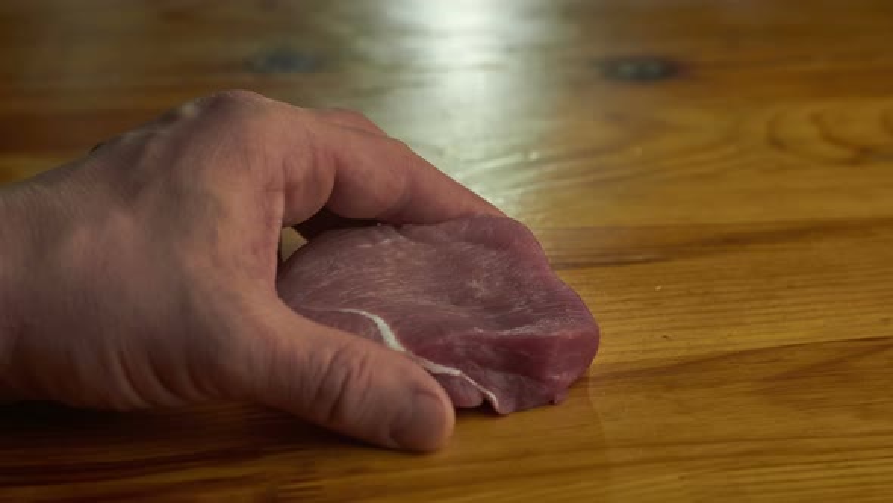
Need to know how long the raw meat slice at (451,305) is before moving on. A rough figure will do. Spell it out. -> ninety millimetres
